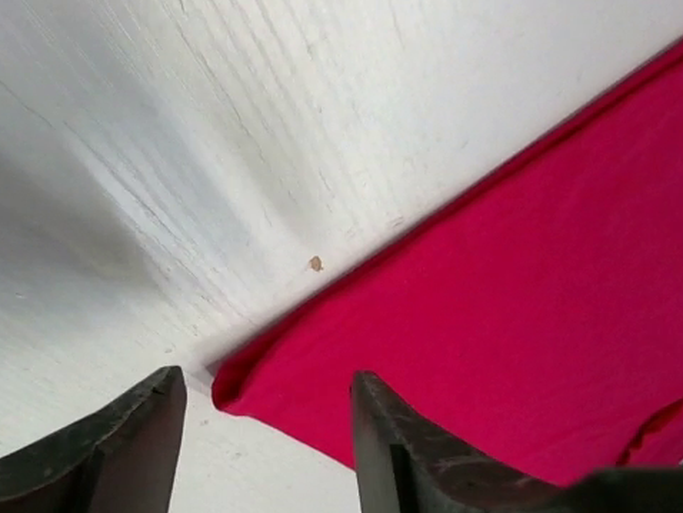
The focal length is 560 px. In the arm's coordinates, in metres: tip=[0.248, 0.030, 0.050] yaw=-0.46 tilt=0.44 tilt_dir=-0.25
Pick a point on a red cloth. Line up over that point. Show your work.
Red cloth: pixel (557, 319)
Where the gripper would land: (220, 298)
Error right in the image ≈ 0.159 m
Error up in the image ≈ -0.071 m
Image right, in the arm's axes = (cos(yaw), sin(yaw)) = (cos(-0.46), sin(-0.46)) = (0.896, -0.444)
Image up, in the arm's axes = (-sin(yaw), cos(yaw)) = (0.444, 0.896)
Move = error right × image right + error up × image up = 0.159 × (0.896, -0.444) + (-0.071) × (0.444, 0.896) = (0.111, -0.134) m
New position = tip + move = (0.248, 0.030) + (0.111, -0.134) = (0.359, -0.104) m
Length of the move = √(0.111² + (-0.134)²) = 0.174 m
Already lined up (within 0.02 m)? 0.174 ≥ 0.02, so no
